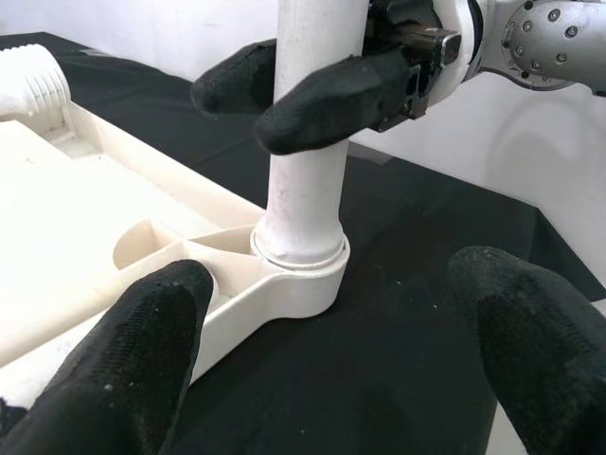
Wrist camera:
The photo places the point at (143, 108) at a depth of 54.5 centimetres.
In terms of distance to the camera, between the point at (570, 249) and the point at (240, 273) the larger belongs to the point at (570, 249).
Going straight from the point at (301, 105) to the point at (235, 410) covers 18.0 centimetres.
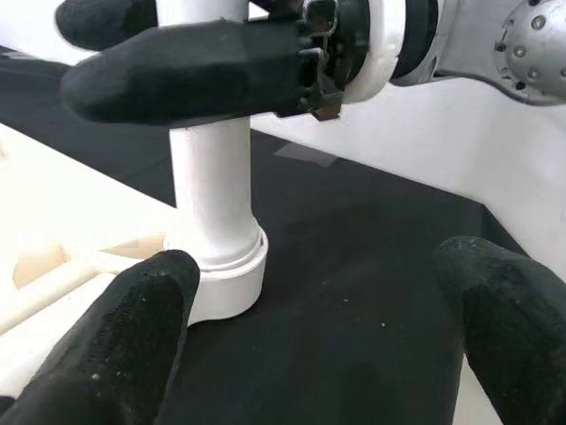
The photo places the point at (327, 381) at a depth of 24.4 centimetres.
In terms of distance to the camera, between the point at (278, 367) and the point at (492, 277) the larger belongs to the point at (278, 367).
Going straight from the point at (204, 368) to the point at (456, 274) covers 20.0 centimetres.
